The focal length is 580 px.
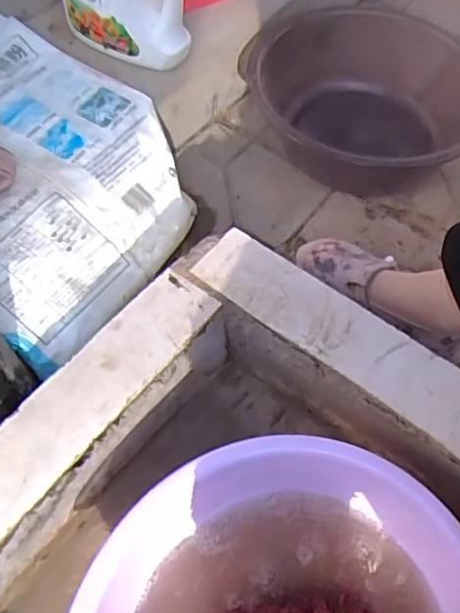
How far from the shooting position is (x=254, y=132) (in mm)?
886

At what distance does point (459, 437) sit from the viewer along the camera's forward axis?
1.753 feet

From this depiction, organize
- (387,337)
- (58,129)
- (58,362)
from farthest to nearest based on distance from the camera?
(58,129)
(58,362)
(387,337)

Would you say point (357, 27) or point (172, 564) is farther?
point (357, 27)

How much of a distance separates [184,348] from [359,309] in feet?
0.605

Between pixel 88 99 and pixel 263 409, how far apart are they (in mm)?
456

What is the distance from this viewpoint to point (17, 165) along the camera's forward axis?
70.5 cm

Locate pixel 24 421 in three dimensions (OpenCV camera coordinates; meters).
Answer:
(-0.180, 0.100, 0.556)

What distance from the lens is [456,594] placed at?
51.2cm

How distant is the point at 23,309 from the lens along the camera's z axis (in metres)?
0.642

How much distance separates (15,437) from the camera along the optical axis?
0.548m

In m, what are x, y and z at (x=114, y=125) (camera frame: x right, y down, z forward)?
(-0.145, -0.231, 0.742)

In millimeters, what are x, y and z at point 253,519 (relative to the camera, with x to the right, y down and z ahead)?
(25, 204, 582)

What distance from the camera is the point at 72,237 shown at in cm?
68.0

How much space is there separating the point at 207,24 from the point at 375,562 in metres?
0.739

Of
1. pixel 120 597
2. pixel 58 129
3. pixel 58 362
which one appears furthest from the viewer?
pixel 58 129

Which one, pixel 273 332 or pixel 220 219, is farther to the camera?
pixel 220 219

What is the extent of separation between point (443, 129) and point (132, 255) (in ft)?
1.896

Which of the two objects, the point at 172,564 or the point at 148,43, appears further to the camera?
the point at 148,43

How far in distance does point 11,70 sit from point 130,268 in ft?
1.068

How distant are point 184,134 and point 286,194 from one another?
196mm

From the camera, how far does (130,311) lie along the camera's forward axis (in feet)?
1.991

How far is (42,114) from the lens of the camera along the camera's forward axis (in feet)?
2.452
